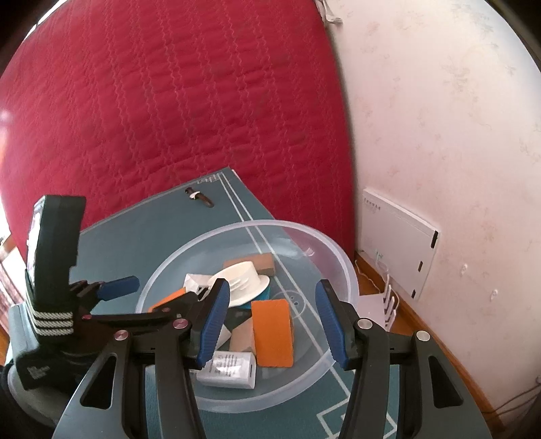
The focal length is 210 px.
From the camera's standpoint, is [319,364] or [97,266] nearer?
[319,364]

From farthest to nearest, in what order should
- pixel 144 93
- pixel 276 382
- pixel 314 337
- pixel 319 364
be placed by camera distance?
pixel 144 93, pixel 314 337, pixel 276 382, pixel 319 364

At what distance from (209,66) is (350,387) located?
798 millimetres

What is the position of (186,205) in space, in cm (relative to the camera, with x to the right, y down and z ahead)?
(-20.6, -6.0, 47.7)

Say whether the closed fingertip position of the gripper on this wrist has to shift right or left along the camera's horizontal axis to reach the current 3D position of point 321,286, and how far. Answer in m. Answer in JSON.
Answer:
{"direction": "right", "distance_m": 0.026}

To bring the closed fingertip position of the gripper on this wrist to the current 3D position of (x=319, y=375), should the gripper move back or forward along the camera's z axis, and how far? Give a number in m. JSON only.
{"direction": "back", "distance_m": 0.020}

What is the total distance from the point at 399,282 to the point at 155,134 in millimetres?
1082

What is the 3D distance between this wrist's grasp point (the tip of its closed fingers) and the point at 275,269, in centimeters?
11.7

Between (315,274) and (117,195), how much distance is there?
0.710m

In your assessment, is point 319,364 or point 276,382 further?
point 276,382

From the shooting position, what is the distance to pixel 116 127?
0.484 m

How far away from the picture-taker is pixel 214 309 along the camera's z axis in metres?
0.088

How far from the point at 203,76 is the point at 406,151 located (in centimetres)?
69.6

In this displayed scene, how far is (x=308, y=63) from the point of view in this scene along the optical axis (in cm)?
57.4

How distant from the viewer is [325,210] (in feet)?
2.869

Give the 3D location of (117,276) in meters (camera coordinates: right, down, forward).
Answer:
(-0.272, 0.083, 0.292)

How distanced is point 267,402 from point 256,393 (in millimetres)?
40

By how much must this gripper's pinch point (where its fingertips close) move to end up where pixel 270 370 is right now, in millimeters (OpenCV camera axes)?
(-2, 81, 17)

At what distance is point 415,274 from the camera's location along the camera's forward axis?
2.112 feet

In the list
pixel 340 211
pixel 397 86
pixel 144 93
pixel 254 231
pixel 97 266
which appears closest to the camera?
pixel 254 231

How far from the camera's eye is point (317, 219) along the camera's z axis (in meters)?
0.876

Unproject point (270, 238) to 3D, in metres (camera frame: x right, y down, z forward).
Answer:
(0.000, 0.011, 0.272)

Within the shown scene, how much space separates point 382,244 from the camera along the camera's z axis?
80.5 centimetres

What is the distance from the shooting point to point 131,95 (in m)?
0.458

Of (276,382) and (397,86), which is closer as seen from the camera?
(276,382)

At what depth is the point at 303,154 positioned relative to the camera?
73.5cm

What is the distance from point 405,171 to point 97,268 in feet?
2.950
